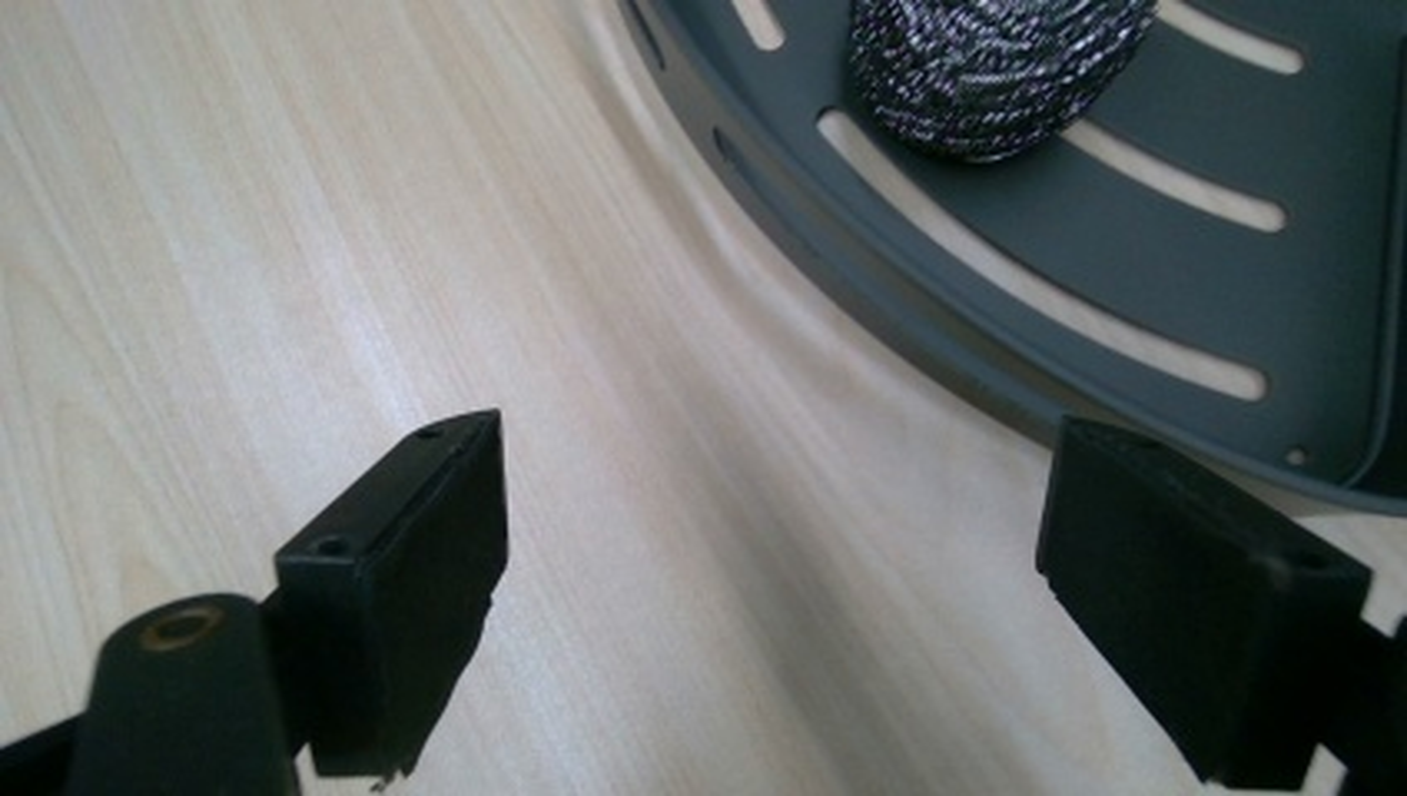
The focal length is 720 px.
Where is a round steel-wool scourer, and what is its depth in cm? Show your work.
Position in the image: (980, 74)
Opposite edges: (857, 81), (1110, 81)
Span in the image = 1110 - 857 = 253 px
Physical span ≈ 5.1 cm
Depth = focal length * physical span / span in the image = 720 * 5.1 / 253 = 14.5 cm
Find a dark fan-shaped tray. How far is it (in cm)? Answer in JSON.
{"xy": [1269, 296], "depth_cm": 16.2}
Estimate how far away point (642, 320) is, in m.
0.171
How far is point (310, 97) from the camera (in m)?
0.185
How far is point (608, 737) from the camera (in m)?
0.156
